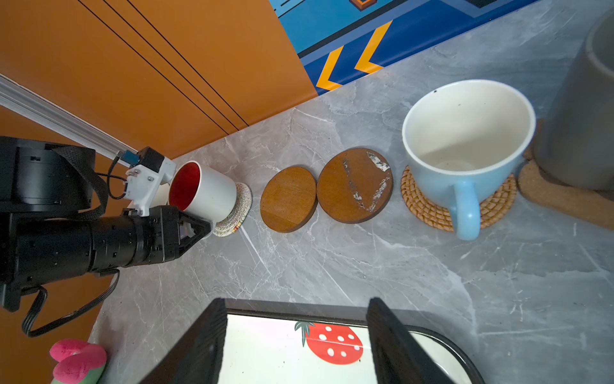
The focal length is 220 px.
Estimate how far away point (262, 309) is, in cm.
30.7
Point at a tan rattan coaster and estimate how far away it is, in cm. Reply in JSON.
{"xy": [495, 205], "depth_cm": 22.1}
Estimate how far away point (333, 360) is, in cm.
23.6
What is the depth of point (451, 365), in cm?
18.3
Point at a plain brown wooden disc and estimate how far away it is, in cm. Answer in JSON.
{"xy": [355, 181], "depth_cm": 30.6}
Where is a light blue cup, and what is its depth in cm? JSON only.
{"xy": [470, 124], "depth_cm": 20.1}
